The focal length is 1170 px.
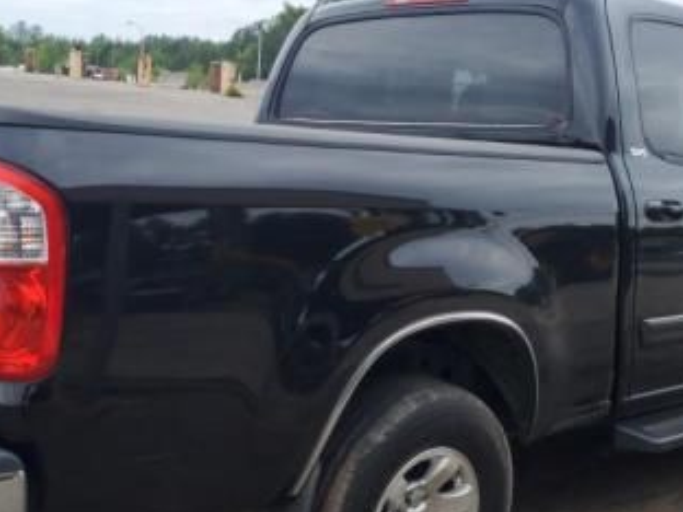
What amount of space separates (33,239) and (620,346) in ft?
6.93

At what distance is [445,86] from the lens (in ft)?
13.9

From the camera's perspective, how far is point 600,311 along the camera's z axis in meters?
3.64

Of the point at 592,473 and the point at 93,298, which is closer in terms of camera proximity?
the point at 93,298

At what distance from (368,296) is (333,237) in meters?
0.19

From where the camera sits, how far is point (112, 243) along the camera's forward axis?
238 cm

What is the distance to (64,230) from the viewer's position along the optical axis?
2.32 metres

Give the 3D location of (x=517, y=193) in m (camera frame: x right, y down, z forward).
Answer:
(0.50, -0.18, 3.35)

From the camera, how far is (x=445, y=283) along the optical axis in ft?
10.1

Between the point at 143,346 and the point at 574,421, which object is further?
the point at 574,421

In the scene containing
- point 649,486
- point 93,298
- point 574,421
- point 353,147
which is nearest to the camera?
point 93,298

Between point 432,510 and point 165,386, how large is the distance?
1.04 metres

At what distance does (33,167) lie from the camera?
232 centimetres

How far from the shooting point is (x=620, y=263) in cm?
369

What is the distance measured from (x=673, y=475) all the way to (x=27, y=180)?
3507 mm

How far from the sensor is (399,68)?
14.5 feet

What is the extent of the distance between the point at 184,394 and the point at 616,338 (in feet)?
5.60

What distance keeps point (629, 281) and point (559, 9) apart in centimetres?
96

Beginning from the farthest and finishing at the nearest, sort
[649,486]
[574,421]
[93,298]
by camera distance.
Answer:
[649,486], [574,421], [93,298]

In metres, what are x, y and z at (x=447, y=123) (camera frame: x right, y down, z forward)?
(0.38, -0.47, 4.17)

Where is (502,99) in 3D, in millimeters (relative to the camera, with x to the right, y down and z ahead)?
(555, -536, 4065)

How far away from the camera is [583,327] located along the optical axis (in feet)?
11.7

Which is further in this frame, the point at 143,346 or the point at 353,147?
the point at 353,147
